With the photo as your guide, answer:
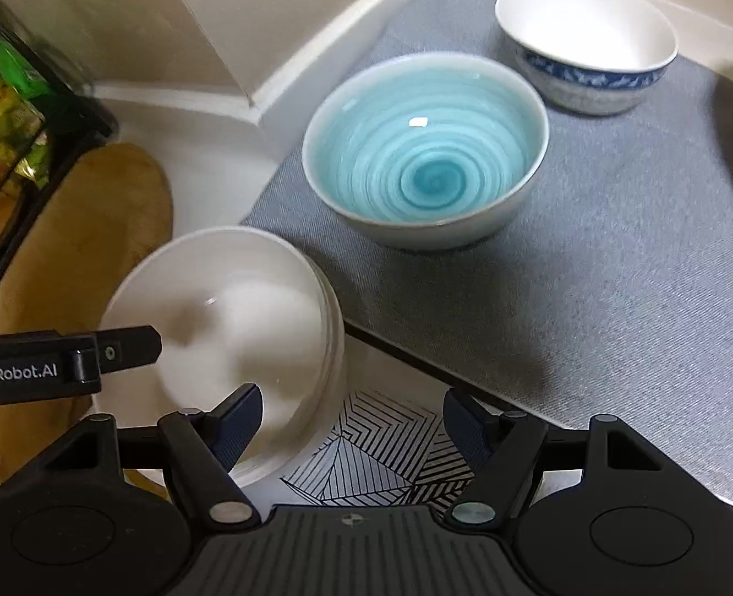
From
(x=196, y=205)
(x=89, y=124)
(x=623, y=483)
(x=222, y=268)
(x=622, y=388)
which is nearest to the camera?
(x=623, y=483)

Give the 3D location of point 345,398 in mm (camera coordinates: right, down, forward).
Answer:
(-10, 51, 206)

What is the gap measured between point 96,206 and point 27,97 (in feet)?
0.58

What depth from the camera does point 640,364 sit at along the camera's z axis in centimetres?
16.7

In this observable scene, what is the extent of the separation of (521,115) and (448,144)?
0.05 meters

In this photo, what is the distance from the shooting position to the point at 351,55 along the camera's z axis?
0.914 feet

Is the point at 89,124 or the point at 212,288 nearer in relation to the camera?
the point at 212,288

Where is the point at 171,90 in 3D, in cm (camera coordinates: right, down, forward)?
(-15.7, -17.0, 28.0)

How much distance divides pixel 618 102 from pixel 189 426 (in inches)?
10.54

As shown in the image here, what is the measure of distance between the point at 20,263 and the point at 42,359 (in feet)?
1.17

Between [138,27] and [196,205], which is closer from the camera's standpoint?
[138,27]

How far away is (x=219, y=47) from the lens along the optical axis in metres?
0.20

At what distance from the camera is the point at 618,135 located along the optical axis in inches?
8.47

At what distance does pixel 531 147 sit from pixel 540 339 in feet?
0.31

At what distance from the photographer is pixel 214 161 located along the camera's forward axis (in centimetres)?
31.5

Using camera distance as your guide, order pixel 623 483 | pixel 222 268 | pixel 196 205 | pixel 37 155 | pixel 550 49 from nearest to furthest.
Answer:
pixel 623 483, pixel 222 268, pixel 550 49, pixel 196 205, pixel 37 155

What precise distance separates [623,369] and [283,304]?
0.548ft

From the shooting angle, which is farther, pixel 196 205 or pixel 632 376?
pixel 196 205

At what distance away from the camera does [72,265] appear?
304mm

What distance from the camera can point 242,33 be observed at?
0.21 meters

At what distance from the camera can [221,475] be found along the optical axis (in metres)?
0.07

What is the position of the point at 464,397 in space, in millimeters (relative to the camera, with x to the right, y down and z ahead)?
(29, 30, 119)

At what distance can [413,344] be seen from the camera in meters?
0.21
